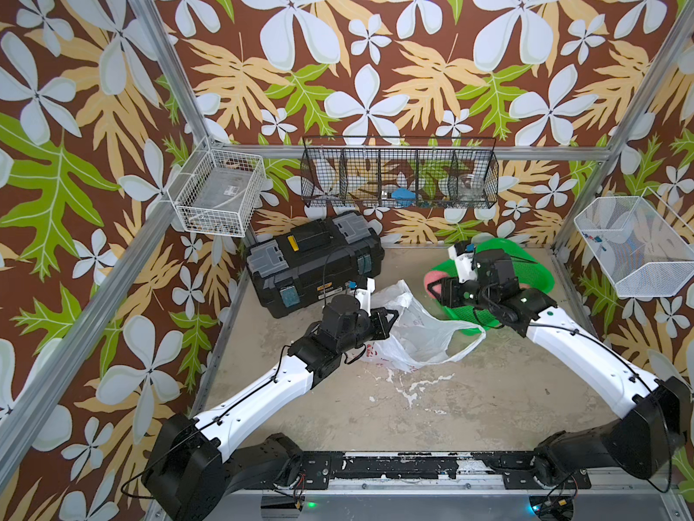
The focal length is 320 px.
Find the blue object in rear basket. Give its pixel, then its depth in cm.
(404, 196), 96.1 cm
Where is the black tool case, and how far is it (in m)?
(289, 273), 0.920 m
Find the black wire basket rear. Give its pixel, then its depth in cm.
(351, 172), 99.9 cm
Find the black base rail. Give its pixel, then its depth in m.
(514, 470), 0.757 m
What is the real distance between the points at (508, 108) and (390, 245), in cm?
60.8
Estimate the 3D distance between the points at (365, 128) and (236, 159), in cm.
39.0
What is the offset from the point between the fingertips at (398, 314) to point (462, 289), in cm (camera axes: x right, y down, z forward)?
13.7, -6.3, -8.4
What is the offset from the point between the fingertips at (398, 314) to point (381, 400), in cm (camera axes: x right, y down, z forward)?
-4.3, 24.7, 8.8
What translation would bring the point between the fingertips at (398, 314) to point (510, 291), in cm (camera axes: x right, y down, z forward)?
21.0, -6.3, -16.8
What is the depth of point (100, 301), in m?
0.576
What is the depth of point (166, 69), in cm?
76.9
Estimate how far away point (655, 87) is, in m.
0.801
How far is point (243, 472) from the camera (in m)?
0.523
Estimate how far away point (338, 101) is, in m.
0.848
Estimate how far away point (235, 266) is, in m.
1.126
